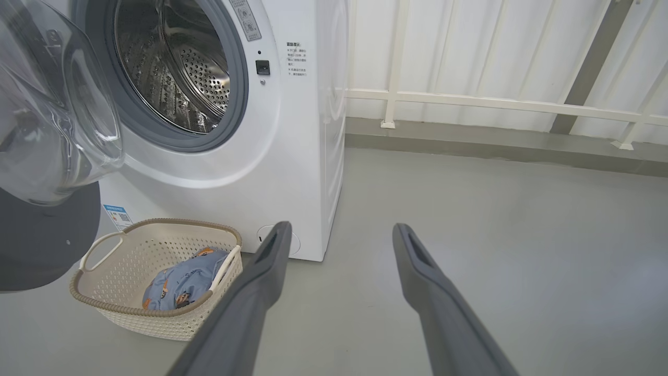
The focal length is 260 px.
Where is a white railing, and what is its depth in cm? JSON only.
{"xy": [446, 100], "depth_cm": 114.2}
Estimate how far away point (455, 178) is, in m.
1.00
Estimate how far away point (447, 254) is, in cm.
68.1
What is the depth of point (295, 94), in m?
0.41
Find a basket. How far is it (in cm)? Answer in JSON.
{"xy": [158, 243], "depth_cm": 60.6}
